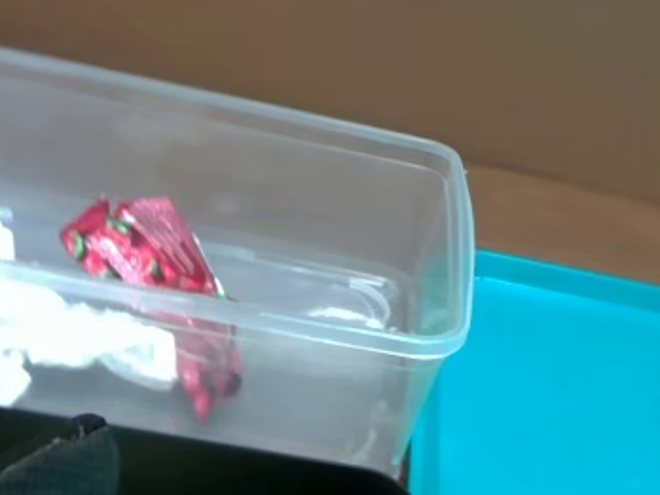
left or right for the red wrapper
Left.
Going 36 centimetres along the direction the fingers point: short of the red wrapper still?
No.
